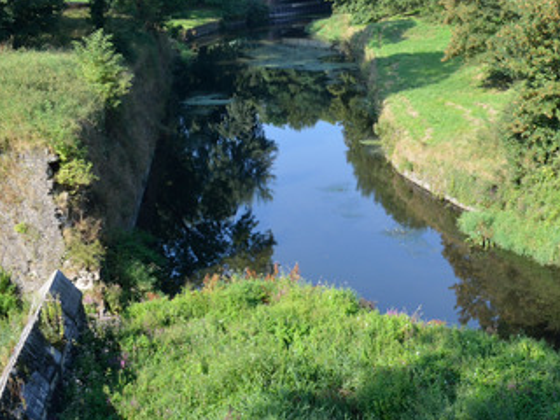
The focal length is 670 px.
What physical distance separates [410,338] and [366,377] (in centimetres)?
163

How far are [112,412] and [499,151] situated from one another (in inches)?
589

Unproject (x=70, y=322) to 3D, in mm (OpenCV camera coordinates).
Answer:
(-3261, 1788, 10753)

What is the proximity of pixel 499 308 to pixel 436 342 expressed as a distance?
5.18m

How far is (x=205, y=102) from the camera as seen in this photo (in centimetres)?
3541

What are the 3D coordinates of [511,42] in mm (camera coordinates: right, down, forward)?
(6730, -4828, 19292)

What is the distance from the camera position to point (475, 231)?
1876 cm

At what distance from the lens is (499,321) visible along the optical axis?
47.7ft

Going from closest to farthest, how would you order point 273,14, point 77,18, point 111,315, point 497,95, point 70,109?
point 111,315
point 70,109
point 497,95
point 77,18
point 273,14

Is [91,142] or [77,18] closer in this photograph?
[91,142]

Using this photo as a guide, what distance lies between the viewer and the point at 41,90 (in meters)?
17.2

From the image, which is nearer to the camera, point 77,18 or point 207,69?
point 77,18

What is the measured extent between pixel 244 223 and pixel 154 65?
15.5 meters

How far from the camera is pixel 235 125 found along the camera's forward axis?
31866 millimetres

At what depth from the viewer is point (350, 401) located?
8956 millimetres

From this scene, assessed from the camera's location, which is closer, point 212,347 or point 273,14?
point 212,347

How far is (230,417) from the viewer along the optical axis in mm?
8184

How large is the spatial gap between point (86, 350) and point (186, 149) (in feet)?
59.9

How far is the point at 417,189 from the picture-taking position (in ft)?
75.9

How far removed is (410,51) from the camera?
39209 mm

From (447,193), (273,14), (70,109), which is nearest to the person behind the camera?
(70,109)

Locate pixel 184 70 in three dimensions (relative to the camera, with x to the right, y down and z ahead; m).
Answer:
(-5.81, -8.55, 42.97)

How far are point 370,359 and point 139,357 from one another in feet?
11.6
